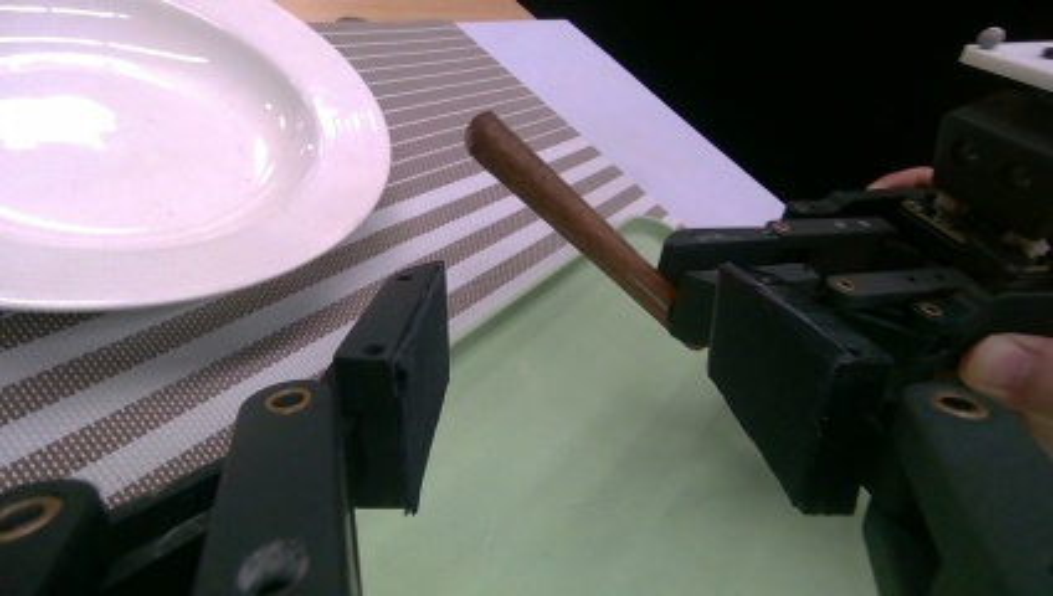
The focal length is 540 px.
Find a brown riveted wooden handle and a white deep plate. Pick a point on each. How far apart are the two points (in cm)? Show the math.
Brown riveted wooden handle: pixel (497, 150), depth ~ 13.2 cm
White deep plate: pixel (194, 142), depth ~ 23.3 cm
Gap in the image plane ~ 14.1 cm
Depth gap = 23.3 - 13.2 = 10.1 cm
Distance = sqrt(gap in the image plane**2 + depth gap**2) = sqrt(14.1**2 + 10.1**2) = 17.3 cm
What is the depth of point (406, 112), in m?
0.335
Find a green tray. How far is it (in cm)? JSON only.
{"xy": [604, 492], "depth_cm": 22.3}
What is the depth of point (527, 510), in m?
0.203
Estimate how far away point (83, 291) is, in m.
0.148
